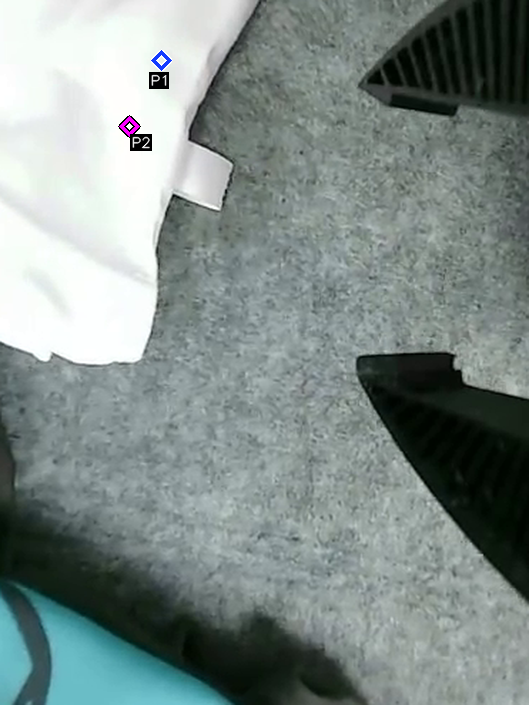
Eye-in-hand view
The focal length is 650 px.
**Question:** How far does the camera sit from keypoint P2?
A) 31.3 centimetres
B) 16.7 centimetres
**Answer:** B

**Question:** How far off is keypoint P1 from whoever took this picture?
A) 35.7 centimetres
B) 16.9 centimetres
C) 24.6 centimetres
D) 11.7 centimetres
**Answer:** B

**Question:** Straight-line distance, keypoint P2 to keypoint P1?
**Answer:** 2.0 centimetres

